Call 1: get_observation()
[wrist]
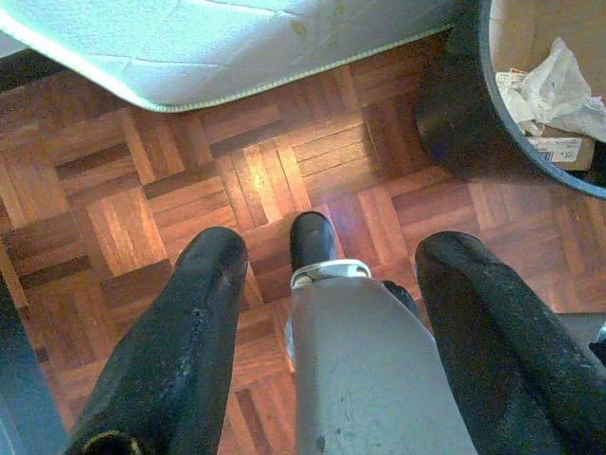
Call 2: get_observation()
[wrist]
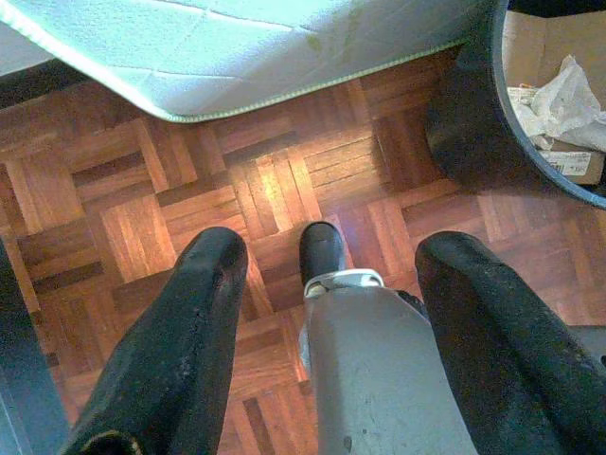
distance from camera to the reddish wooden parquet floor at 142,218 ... 63.7 centimetres
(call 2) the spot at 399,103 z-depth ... 61.4 centimetres
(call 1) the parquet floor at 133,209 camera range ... 62.6 centimetres
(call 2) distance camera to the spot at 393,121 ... 61.8 centimetres
